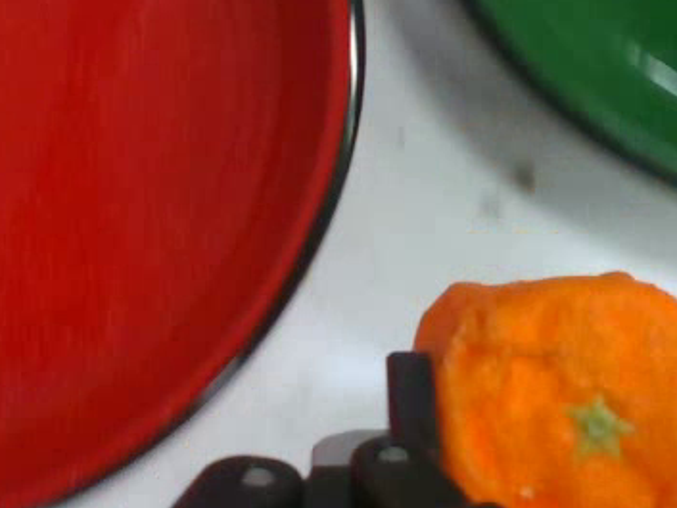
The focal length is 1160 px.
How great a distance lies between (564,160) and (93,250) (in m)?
0.124

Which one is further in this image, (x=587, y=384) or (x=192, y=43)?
(x=192, y=43)

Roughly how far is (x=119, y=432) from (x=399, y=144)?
0.100 metres

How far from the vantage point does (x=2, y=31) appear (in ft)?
1.021

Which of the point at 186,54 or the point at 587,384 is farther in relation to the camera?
the point at 186,54

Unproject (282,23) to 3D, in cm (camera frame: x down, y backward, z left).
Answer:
(-5.9, -29.2, 1.4)

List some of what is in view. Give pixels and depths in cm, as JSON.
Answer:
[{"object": "red plate", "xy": [48, 183], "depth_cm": 30.7}]

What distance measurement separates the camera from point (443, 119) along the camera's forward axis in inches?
11.79

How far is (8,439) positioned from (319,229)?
9.7 centimetres

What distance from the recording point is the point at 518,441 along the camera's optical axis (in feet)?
0.519

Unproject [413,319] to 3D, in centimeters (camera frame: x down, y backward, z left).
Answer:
(1.7, -29.7, -1.9)

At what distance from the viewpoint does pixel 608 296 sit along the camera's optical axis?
0.550 ft

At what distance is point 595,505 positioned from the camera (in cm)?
15.5

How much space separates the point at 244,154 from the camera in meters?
0.297

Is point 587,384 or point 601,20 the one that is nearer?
point 587,384

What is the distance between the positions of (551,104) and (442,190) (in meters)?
0.042

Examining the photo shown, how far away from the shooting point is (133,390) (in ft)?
0.953

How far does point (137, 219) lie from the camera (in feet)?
0.993
